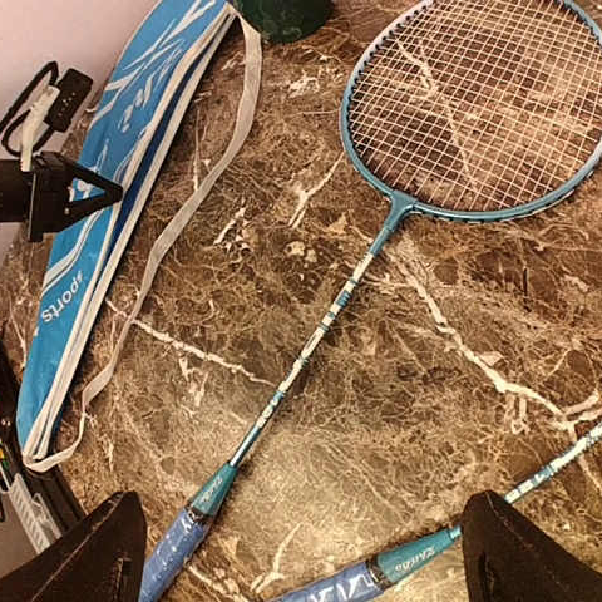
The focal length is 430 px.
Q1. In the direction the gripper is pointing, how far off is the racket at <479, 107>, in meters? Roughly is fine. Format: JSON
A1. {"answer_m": 0.24}

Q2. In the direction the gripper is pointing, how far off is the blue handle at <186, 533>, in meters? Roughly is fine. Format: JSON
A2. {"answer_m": 0.11}

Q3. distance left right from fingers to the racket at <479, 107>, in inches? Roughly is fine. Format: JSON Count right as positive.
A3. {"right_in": 5}

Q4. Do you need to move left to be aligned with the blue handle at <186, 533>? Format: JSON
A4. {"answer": true}

